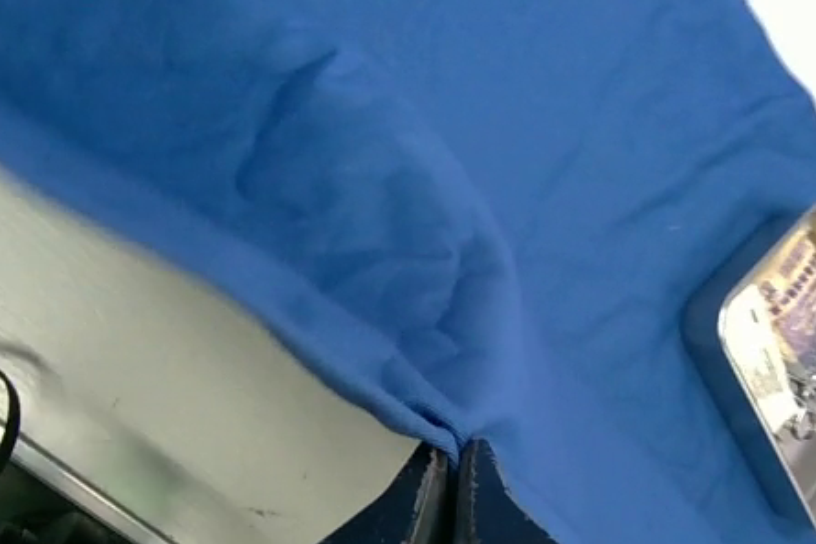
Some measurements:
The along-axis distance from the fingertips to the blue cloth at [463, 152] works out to 28.4 cm.
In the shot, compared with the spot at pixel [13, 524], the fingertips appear higher.
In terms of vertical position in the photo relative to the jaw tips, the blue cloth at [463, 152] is further up.
